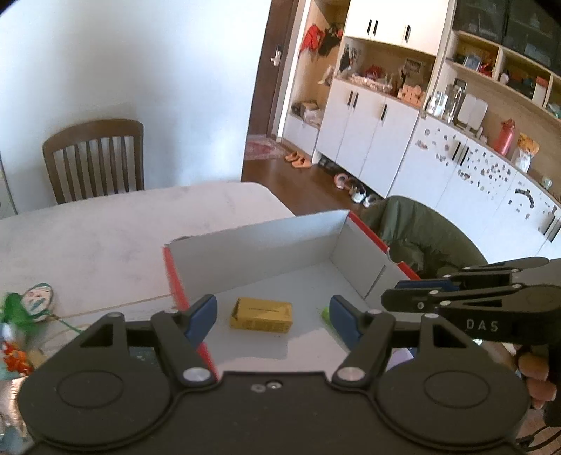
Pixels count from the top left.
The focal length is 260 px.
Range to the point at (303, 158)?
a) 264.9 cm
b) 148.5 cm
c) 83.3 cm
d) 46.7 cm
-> a
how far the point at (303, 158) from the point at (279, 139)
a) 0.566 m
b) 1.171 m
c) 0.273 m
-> a
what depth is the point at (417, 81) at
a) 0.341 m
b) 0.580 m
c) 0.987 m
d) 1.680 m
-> d
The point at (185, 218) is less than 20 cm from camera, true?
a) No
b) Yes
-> a
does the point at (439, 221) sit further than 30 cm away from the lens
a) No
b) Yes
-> b
